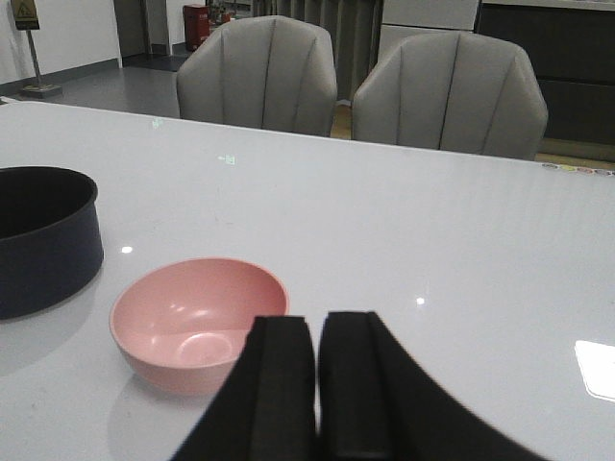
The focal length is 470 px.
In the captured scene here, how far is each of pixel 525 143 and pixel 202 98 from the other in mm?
882

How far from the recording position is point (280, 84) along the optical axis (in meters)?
1.394

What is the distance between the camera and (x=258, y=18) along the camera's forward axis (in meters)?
1.426

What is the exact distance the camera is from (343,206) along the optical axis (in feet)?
2.204

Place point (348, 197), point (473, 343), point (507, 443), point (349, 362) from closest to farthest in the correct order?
point (507, 443)
point (349, 362)
point (473, 343)
point (348, 197)

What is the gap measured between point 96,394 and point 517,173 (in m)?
0.718

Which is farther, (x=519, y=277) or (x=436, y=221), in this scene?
(x=436, y=221)

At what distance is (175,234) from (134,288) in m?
0.194

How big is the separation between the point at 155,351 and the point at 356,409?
328mm

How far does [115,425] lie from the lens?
339 mm

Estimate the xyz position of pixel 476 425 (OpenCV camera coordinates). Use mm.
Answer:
(26, 31, 72)

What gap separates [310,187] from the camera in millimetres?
724

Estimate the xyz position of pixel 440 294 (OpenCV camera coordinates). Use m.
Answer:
(0.142, 0.078, 0.496)

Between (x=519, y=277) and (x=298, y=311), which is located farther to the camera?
(x=519, y=277)

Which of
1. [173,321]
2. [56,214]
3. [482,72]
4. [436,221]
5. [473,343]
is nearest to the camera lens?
[173,321]

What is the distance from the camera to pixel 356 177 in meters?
0.771

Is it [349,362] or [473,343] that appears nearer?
[349,362]

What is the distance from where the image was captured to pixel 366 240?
1.933ft

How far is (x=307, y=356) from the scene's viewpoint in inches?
3.67

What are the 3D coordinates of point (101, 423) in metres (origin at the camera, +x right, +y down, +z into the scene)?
(-0.145, 0.146, 0.341)

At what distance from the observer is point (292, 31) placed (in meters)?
1.387

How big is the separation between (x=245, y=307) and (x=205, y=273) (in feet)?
0.158

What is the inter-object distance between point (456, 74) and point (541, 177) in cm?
55.7
